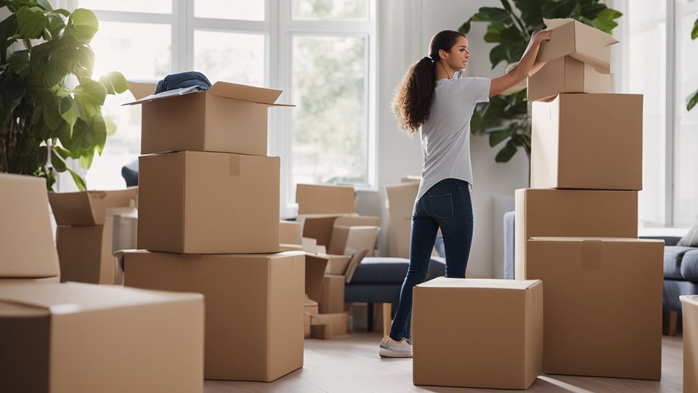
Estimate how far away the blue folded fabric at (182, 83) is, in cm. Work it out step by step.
Endpoints: (155, 88), (211, 83)
True size ≈ 21.3 cm
Size in pixels = √((211 - 155)² + (88 - 83)²) = 56 px
Focal length ≈ 870 px
Depth = focal length · true size / size in pixels = 870 · 21.3 / 56 = 330.9 cm
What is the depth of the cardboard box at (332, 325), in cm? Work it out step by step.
Endpoints: (310, 325), (348, 325)
True size ≈ 19.7 cm
Size in pixels = 348 - 310 = 38 px
Depth = focal length · true size / size in pixels = 870 · 19.7 / 38 = 451.0 cm
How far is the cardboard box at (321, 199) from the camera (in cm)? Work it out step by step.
Endpoints: (295, 199), (355, 199)
True size ≈ 38.4 cm
Size in pixels = 355 - 295 = 60 px
Depth = focal length · true size / size in pixels = 870 · 38.4 / 60 = 556.8 cm
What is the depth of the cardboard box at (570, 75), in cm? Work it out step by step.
Endpoints: (527, 85), (609, 73)
True size ≈ 32.3 cm
Size in pixels = √((609 - 527)² + (85 - 73)²) = 83 px
Depth = focal length · true size / size in pixels = 870 · 32.3 / 83 = 338.6 cm
